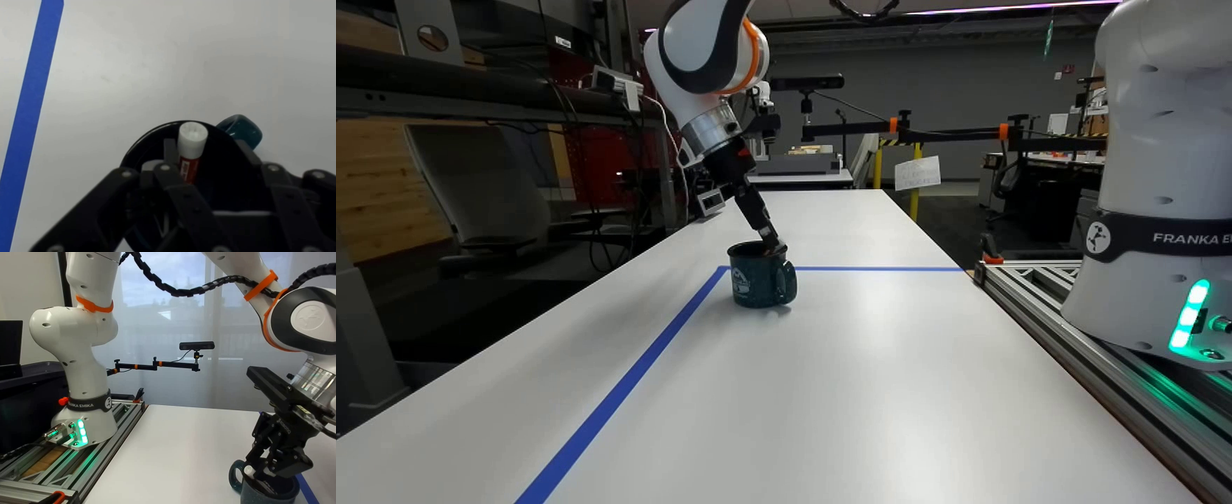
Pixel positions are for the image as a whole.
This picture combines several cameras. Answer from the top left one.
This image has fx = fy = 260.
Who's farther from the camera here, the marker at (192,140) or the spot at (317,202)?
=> marker at (192,140)
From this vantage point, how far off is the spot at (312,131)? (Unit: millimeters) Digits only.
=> 288
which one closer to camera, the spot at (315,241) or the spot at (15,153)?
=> spot at (315,241)
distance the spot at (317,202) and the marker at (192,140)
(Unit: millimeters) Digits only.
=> 72
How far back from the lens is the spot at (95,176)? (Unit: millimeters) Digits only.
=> 257
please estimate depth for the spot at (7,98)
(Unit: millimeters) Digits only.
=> 255
